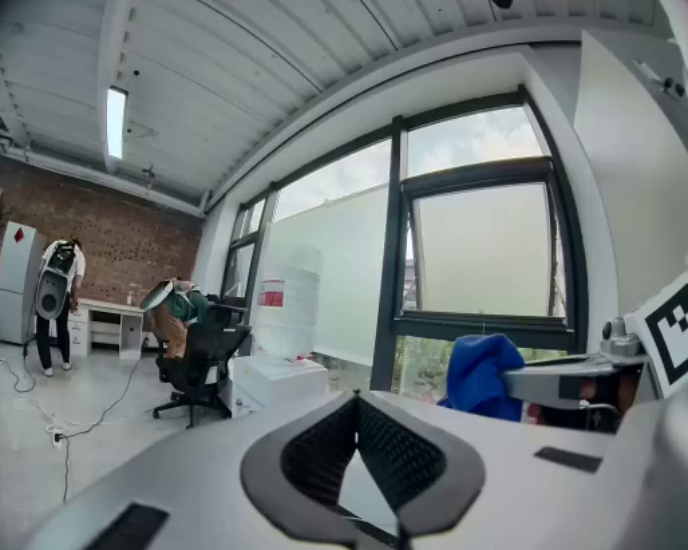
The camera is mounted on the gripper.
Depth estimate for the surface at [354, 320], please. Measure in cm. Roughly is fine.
From where the picture was taken, the surface at [354, 320] is about 130 cm away.
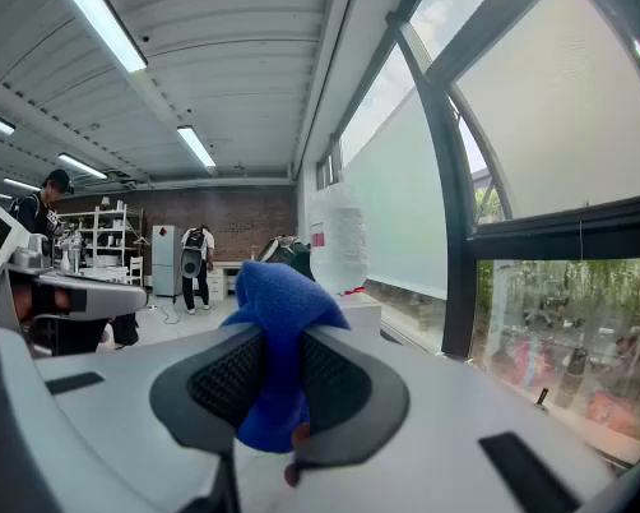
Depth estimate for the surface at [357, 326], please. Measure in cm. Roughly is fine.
From where the picture was taken, the surface at [357, 326] is about 75 cm away.
